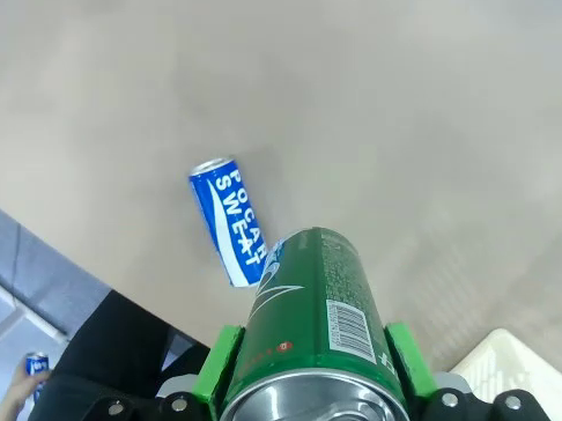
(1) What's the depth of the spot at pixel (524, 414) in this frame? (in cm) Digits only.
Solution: 8.3
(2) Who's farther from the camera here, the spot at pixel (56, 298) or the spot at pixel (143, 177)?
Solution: spot at pixel (56, 298)
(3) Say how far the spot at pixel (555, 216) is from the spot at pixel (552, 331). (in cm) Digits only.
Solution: 16.4
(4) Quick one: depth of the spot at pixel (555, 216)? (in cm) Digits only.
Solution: 40.5
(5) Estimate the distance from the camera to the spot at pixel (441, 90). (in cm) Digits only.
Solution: 38.3
